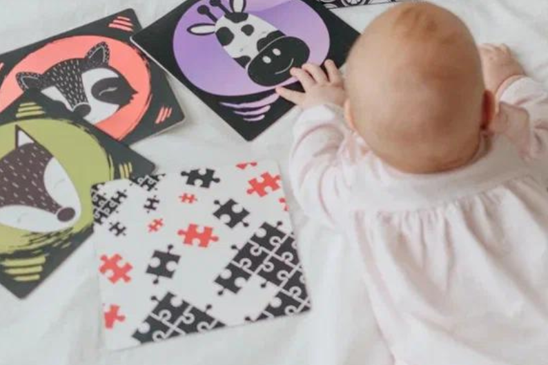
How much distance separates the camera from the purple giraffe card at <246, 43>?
1.53 m.

